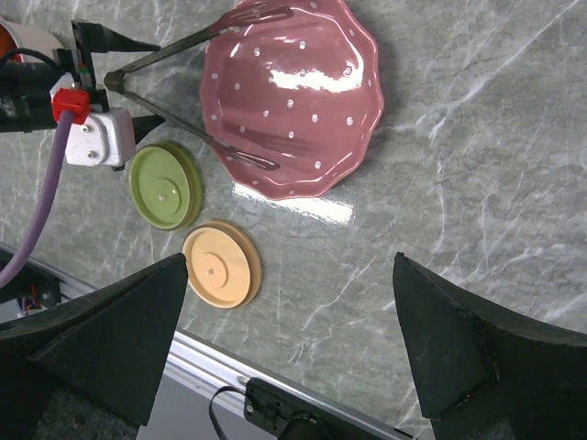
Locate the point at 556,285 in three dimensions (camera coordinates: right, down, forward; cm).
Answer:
(21.3, 5.6, 29.7)

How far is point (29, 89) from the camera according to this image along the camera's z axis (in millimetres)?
292

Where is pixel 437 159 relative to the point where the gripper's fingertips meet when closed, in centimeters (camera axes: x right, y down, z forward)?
(12.5, -6.9, 16.6)

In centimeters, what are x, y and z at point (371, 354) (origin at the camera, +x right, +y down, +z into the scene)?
(7.8, 14.8, 39.0)

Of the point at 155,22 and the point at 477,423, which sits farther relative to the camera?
the point at 155,22

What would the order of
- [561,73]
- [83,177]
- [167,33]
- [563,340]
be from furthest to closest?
1. [83,177]
2. [167,33]
3. [561,73]
4. [563,340]

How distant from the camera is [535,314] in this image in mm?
310

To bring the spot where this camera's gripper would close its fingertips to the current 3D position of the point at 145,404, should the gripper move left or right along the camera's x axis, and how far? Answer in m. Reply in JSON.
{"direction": "left", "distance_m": 0.043}

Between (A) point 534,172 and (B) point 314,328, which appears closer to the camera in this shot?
(A) point 534,172

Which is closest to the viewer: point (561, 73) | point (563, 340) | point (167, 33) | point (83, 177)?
point (563, 340)

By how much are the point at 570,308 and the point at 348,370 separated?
0.227m

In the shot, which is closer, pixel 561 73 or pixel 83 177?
pixel 561 73

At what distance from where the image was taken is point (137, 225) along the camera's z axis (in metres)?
0.509

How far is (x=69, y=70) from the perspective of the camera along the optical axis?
0.969 feet

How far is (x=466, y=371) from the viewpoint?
0.268 feet

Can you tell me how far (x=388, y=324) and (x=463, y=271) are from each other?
0.313 feet

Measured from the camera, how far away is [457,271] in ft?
1.083

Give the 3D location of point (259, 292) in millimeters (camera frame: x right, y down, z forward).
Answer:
(-50, 91, 439)

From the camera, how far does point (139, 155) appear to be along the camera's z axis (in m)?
0.452

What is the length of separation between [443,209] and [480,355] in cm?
26.6

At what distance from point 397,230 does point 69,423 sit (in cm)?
30.6

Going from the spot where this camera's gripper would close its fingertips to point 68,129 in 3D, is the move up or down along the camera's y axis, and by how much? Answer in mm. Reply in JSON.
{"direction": "up", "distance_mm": 81}

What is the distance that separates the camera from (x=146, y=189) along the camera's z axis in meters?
0.472

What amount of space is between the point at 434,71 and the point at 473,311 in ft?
0.877

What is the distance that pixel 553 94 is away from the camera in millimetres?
269

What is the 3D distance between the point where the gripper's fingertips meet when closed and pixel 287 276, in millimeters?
270

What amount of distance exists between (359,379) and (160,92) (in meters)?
0.411
